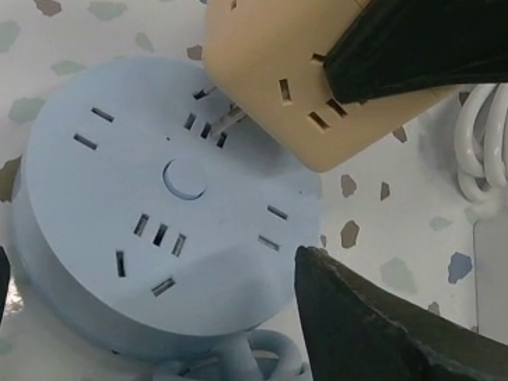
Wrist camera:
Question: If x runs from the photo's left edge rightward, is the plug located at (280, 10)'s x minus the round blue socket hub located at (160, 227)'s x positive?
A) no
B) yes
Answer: B) yes

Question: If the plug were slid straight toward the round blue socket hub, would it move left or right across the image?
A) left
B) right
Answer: A) left

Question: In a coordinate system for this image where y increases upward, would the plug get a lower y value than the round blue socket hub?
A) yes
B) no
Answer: B) no

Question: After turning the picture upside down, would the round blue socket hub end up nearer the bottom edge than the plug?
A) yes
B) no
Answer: B) no

